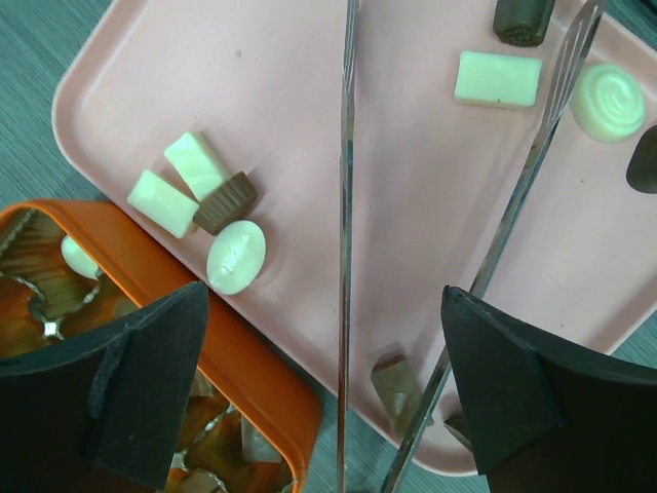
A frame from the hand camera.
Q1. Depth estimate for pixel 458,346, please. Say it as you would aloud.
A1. one hundred twenty-nine millimetres

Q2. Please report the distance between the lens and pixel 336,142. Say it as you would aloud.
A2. two hundred nine millimetres

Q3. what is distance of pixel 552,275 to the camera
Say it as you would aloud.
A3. two hundred millimetres

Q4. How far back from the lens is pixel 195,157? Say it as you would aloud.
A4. two hundred five millimetres

